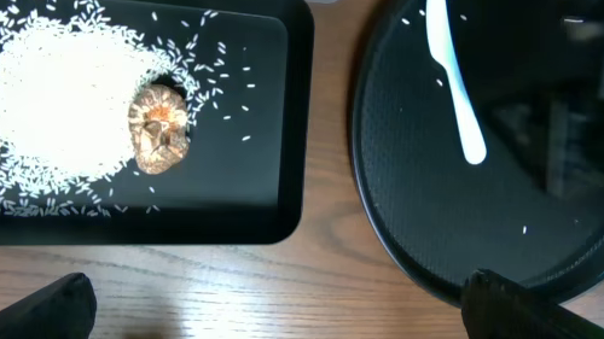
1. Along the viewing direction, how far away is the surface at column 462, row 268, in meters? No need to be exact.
0.39 m
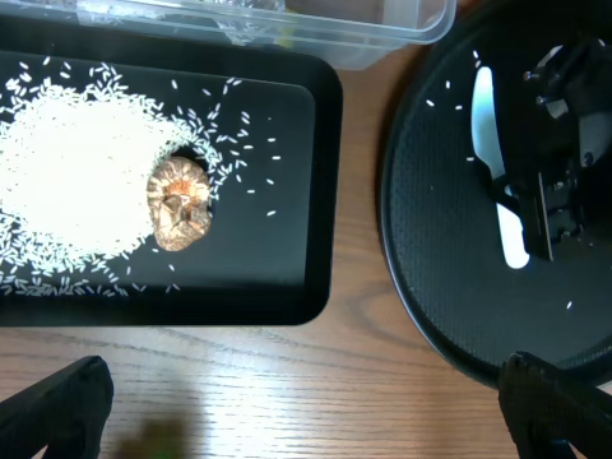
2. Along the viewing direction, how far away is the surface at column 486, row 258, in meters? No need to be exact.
0.36 m
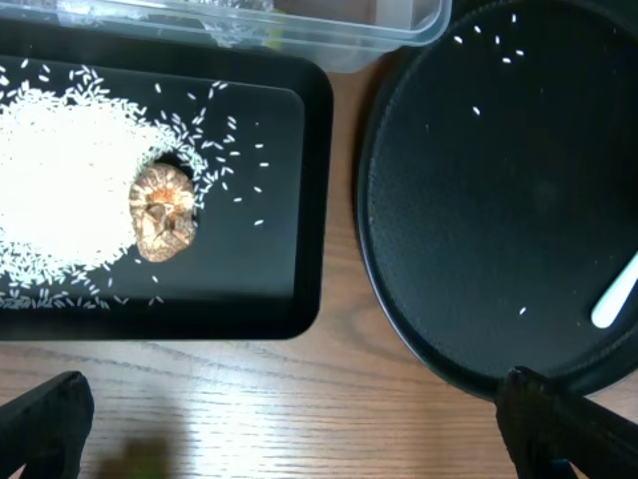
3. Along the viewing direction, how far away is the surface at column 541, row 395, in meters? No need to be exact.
0.08 m
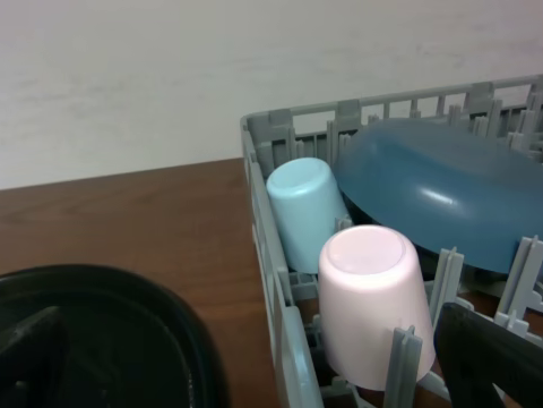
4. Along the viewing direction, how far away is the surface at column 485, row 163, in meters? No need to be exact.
0.30 m
